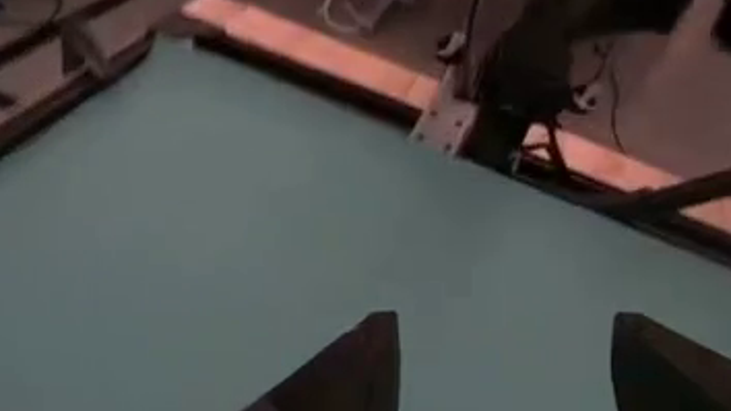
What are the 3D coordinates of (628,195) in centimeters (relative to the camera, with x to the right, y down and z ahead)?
(27.7, -1.1, 67.6)

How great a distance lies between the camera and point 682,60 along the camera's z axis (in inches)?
137.01

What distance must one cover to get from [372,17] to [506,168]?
7.931ft

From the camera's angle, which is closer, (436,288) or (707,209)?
(436,288)

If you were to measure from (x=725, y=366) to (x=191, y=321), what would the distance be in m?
0.446

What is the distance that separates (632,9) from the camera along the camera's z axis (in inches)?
11.39

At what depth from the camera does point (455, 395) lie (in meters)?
0.481

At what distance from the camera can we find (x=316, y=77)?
76.2 centimetres

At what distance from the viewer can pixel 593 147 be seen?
77.5 cm

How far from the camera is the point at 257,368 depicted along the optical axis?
1.534 feet

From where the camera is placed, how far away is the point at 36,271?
49.4 cm

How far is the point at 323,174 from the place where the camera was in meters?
0.643

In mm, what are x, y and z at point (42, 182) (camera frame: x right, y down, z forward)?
(-252, -17, 561)

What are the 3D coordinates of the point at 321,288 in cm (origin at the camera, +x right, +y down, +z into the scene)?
(-3.3, 6.5, 53.5)

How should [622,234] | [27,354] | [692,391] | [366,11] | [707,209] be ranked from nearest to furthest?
[692,391] < [27,354] < [622,234] < [707,209] < [366,11]

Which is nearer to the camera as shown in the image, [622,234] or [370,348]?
[370,348]

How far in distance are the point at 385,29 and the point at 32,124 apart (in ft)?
8.013

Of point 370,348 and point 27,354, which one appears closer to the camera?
point 370,348

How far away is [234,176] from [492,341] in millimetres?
270

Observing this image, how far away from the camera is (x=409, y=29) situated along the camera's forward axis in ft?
9.799

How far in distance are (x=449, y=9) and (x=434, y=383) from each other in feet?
9.878

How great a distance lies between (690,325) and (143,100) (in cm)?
55.8

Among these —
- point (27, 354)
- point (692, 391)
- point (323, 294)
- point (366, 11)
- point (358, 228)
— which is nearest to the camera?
point (692, 391)
